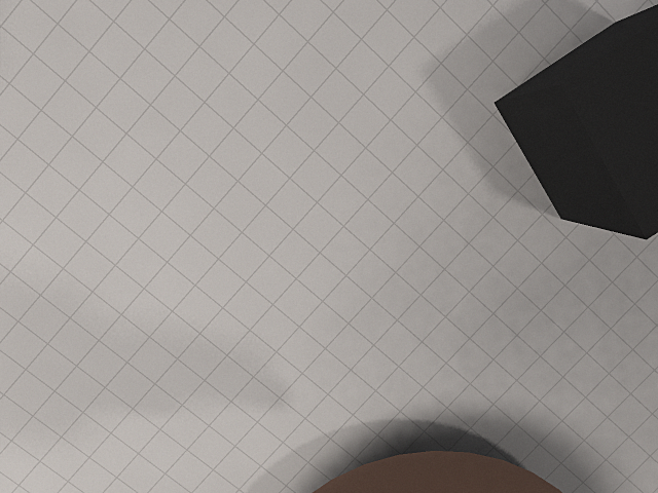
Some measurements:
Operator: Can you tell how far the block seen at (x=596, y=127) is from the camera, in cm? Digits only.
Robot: 15.7
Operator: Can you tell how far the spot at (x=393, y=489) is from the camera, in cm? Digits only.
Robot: 22.0
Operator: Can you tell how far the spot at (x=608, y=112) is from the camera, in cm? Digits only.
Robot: 15.7
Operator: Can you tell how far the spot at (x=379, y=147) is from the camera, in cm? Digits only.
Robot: 20.8
